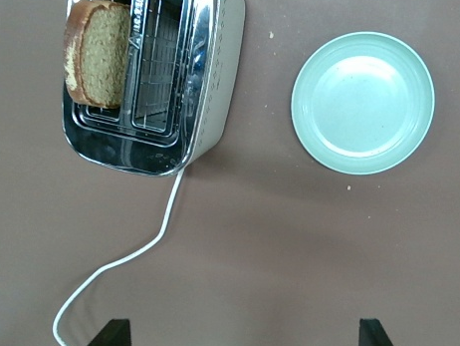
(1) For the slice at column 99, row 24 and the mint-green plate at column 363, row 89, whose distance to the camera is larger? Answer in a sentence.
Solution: Between the mint-green plate at column 363, row 89 and the slice at column 99, row 24, the one that lies farther from the camera is the mint-green plate.
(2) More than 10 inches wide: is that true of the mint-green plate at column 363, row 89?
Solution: no
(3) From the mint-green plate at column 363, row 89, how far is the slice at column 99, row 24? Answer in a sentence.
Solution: The mint-green plate at column 363, row 89 and the slice at column 99, row 24 sit about 13.8 inches from each other.
